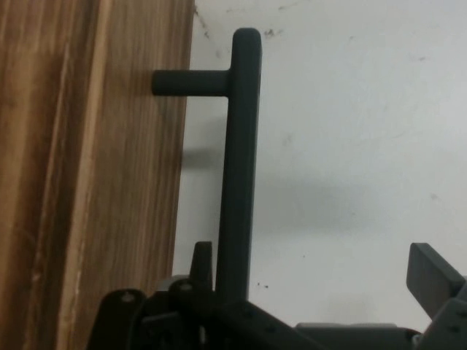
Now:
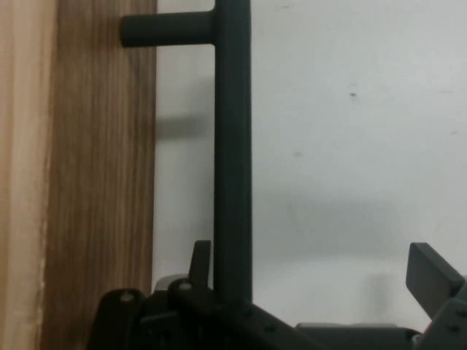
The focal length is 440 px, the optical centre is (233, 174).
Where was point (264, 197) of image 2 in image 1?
[398, 234]
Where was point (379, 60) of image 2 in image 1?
out of view
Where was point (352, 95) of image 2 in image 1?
out of view
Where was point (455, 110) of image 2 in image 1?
out of view
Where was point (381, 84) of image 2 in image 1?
out of view
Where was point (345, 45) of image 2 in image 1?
out of view
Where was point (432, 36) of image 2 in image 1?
out of view
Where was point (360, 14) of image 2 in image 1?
out of view
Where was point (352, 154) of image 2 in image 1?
out of view
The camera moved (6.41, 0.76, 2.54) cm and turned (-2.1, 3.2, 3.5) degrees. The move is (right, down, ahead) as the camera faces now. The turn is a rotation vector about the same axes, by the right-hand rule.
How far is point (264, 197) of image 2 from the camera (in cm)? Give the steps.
Match in image 1: (398, 234)
Lens distortion: small
Corrected for the turn = (398, 234) rotated by (2.1, -3.2, -3.5) degrees = (373, 207)
Disparity in x = 373 - 264 = 109 px
Pixels from centre = 373 - 233 = 140 px
Depth = (focal length · move right - pixels from centre · move ahead) / disparity = (440 · 6.41 - 140 · 2.54) / 109 = (2820.4 - 355.6) / 109 = 2464.8 / 109 = 22.6 cm
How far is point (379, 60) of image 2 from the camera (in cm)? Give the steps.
Match in image 1: out of view, so can't triangulate
Estimated depth ≈ 23.3 cm
